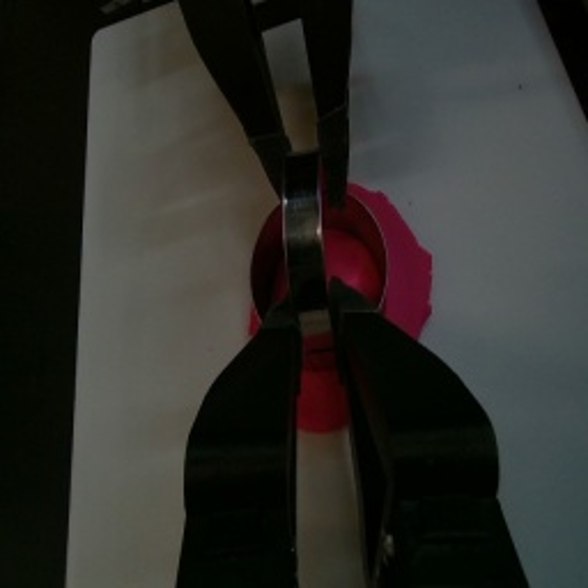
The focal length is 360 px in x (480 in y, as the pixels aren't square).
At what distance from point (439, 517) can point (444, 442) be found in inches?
0.42

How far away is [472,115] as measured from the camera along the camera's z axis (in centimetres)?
19.8

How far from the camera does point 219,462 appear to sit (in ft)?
0.232

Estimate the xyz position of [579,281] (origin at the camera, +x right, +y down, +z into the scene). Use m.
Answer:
(0.142, -0.005, 0.176)

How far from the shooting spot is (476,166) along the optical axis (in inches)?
7.60

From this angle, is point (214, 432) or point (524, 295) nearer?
point (214, 432)

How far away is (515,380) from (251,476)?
0.155 meters

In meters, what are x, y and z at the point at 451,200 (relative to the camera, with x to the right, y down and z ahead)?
(0.084, -0.037, 0.192)

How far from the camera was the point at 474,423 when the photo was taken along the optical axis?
0.241ft

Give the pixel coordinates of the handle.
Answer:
(299,230)

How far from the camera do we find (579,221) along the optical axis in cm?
18.1

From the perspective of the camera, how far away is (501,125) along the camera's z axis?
0.195m

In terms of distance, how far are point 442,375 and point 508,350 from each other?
0.359 ft

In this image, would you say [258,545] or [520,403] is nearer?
[258,545]

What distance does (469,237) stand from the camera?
7.36 inches

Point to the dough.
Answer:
(405, 244)

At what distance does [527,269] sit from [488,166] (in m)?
0.046

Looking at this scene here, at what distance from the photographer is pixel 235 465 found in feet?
0.232

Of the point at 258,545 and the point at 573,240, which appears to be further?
the point at 573,240
